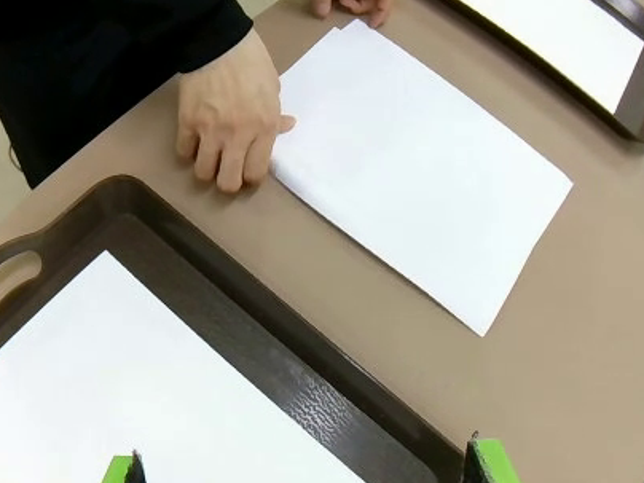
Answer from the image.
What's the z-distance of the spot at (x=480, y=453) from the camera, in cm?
I'd estimate 12.7 cm.
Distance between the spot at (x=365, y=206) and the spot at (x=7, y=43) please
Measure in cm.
It's about 44.3 cm.
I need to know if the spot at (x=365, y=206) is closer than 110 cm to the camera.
Yes
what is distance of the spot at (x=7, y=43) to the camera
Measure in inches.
22.2 in or so.
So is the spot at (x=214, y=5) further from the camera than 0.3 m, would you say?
Yes
